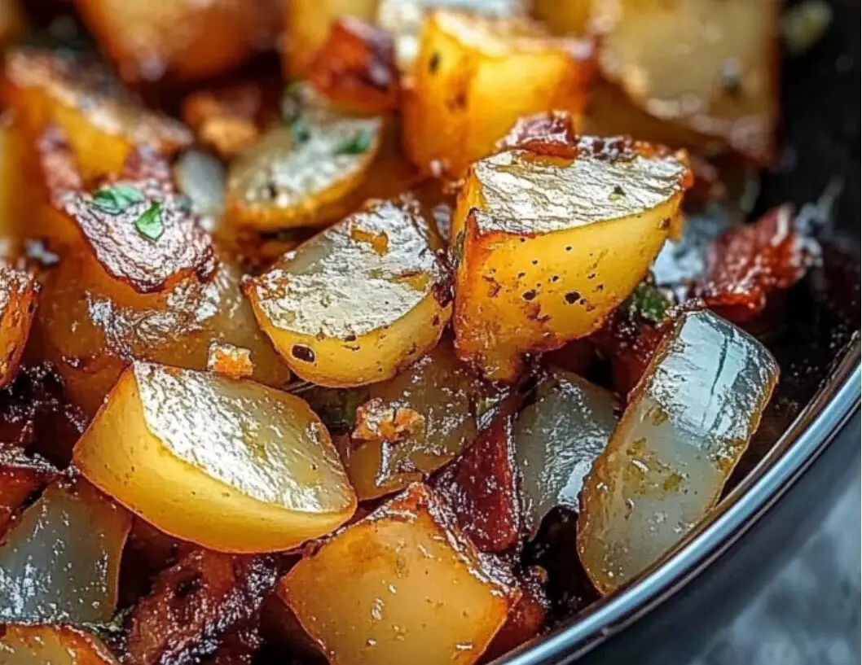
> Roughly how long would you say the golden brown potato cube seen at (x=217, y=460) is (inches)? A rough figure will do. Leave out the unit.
1
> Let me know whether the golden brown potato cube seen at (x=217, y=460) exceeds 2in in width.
no
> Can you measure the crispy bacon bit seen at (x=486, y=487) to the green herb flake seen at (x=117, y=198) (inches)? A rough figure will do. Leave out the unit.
2
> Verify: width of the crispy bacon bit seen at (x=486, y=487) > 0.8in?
no
